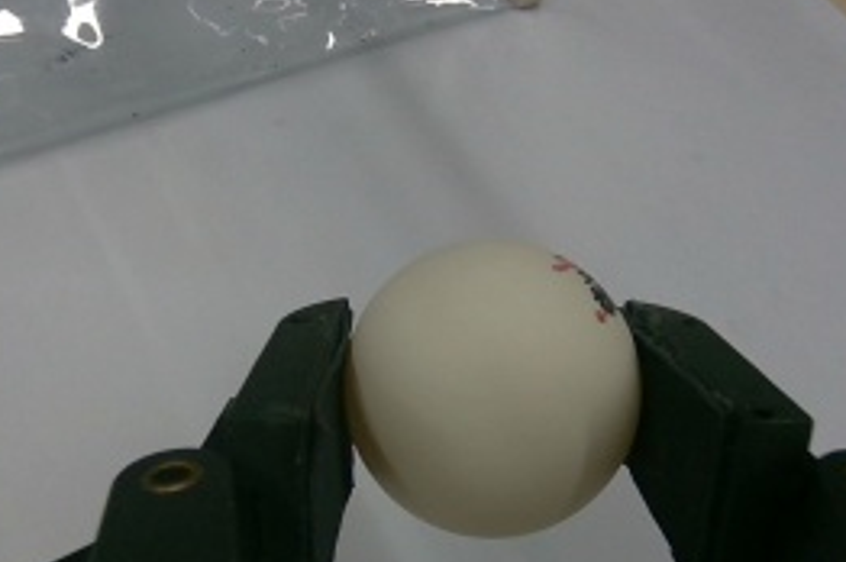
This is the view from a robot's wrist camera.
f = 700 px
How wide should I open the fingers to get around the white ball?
about 34 mm
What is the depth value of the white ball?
about 75 mm
